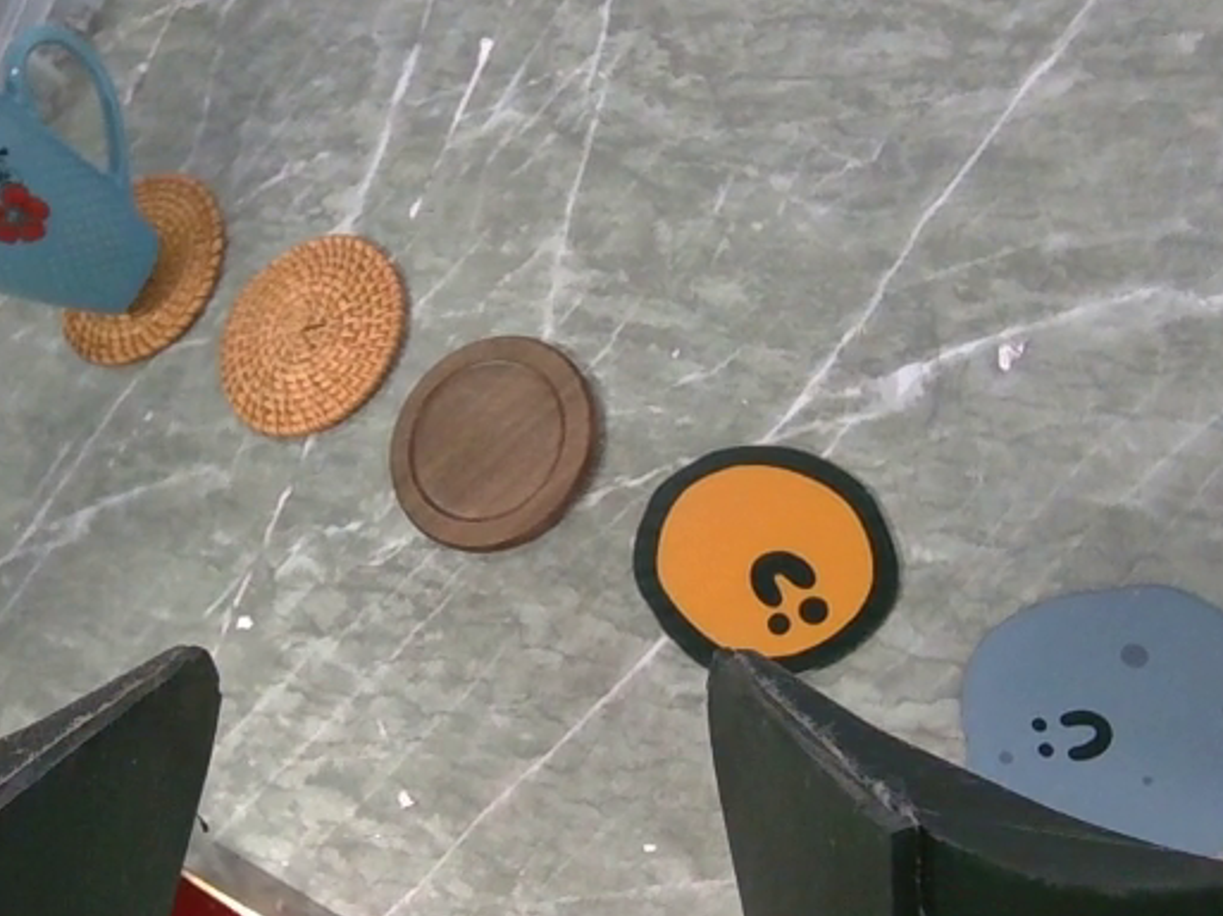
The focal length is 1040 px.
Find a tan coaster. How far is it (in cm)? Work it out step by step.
Location: (315, 318)
Edges: (229, 404), (396, 270)
Apparent size = sqrt((396 - 229)^2 + (404 - 270)^2) = 214 px
True size: about 10.0 cm
Depth = focal length * true size / apparent size = 1040 * 10.0 / 214 = 48.6 cm
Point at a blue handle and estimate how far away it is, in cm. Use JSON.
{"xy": [48, 34], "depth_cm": 44.7}
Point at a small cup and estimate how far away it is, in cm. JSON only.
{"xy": [29, 225], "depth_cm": 44.2}
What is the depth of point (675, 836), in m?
0.35
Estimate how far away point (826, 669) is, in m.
0.34
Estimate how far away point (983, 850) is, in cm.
7.3
